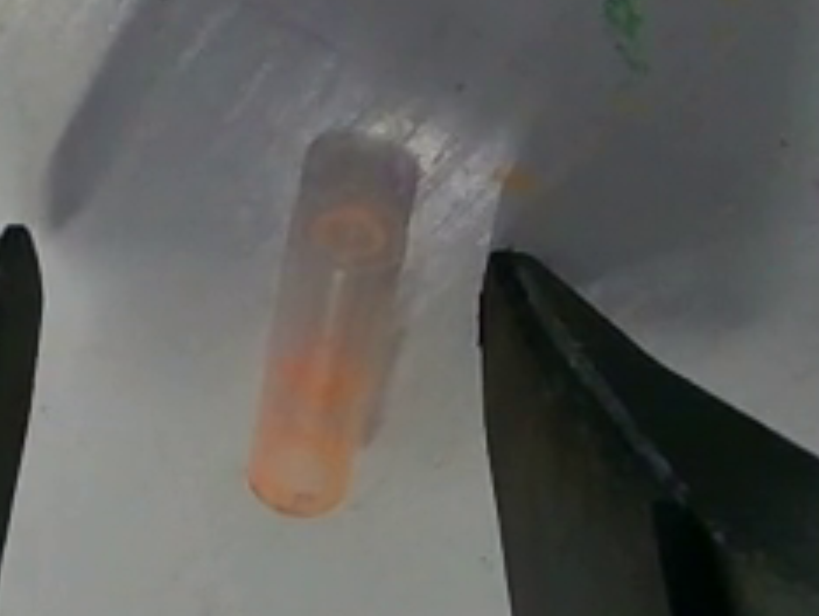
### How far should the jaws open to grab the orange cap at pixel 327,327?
1.4cm

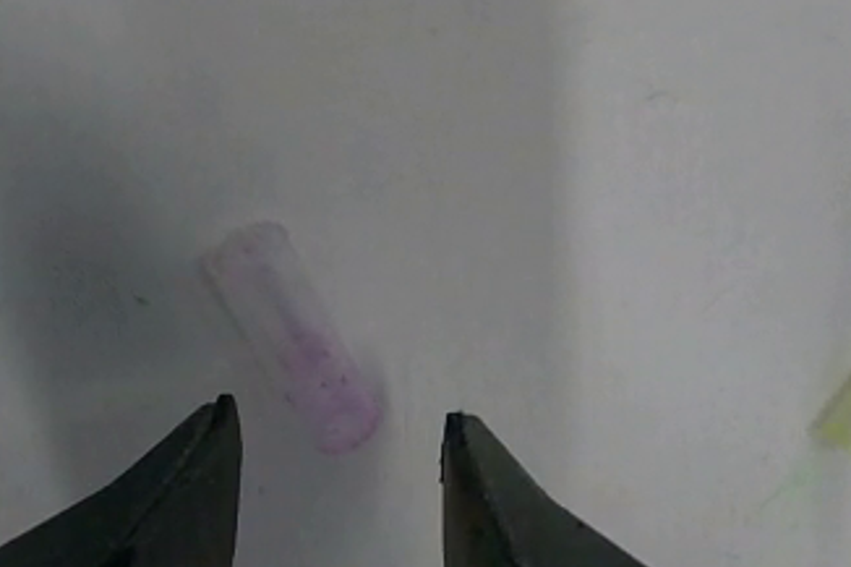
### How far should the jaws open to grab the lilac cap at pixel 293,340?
1.3cm

